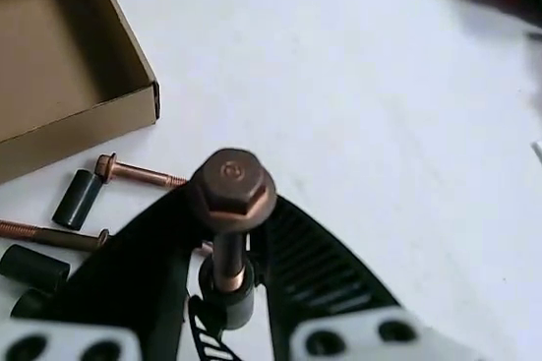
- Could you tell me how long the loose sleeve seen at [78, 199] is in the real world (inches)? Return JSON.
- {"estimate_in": 1.4}
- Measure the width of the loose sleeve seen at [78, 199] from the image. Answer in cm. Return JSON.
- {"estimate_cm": 1.7}
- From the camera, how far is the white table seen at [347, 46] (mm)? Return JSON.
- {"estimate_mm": 385}
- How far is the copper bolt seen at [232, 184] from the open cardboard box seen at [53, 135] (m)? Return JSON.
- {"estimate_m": 0.194}
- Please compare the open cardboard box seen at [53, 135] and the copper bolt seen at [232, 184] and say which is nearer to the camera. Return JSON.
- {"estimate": "copper bolt"}
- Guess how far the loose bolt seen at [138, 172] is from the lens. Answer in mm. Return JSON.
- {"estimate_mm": 294}
